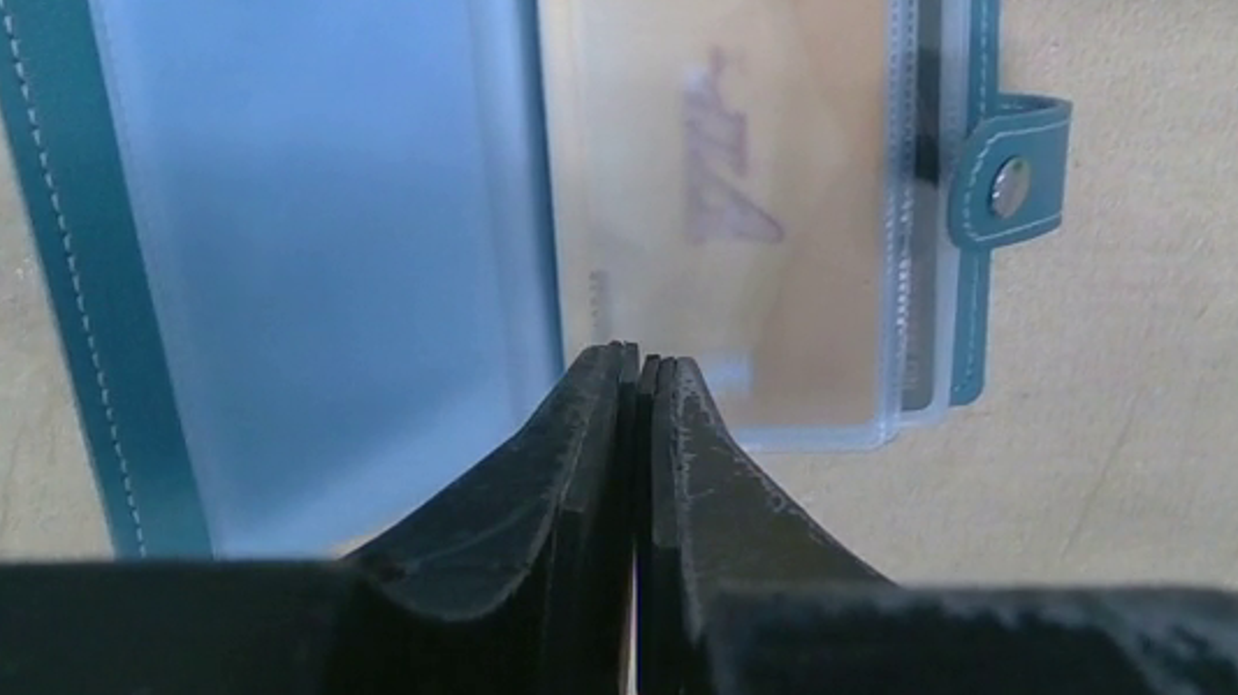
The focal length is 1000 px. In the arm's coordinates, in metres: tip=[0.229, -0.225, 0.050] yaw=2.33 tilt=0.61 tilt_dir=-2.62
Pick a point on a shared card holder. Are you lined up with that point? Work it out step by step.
Shared card holder: pixel (443, 133)
Going straight down, the gripper lands at: (623, 310)
Error right in the image ≈ -0.028 m
Error up in the image ≈ 0.033 m
Image right, in the arm's axes = (cos(yaw), sin(yaw)) = (cos(2.33), sin(2.33)) = (-0.688, 0.725)
Image up, in the arm's axes = (-sin(yaw), cos(yaw)) = (-0.725, -0.688)
Move = error right × image right + error up × image up = -0.028 × (-0.688, 0.725) + 0.033 × (-0.725, -0.688) = (-0.005, -0.043) m
Target = tip + move = (0.229, -0.225) + (-0.005, -0.043) = (0.224, -0.268) m
Distance to move = √((-0.005)² + (-0.043)²) = 0.043 m
Lined up (within 0.02 m)? 0.043 ≥ 0.02, so no
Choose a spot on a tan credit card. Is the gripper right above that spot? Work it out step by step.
Tan credit card: pixel (717, 91)
Going straight down, the gripper lands at: (623, 310)
Error right in the image ≈ 0.015 m
Error up in the image ≈ 0.039 m
Image right, in the arm's axes = (cos(yaw), sin(yaw)) = (cos(2.33), sin(2.33)) = (-0.688, 0.725)
Image up, in the arm's axes = (-sin(yaw), cos(yaw)) = (-0.725, -0.688)
Move = error right × image right + error up × image up = 0.015 × (-0.688, 0.725) + 0.039 × (-0.725, -0.688) = (-0.039, -0.016) m
Target = tip + move = (0.229, -0.225) + (-0.039, -0.016) = (0.190, -0.241) m
Distance to move = √((-0.039)² + (-0.016)²) = 0.042 m
Lined up (within 0.02 m)? 0.042 ≥ 0.02, so no
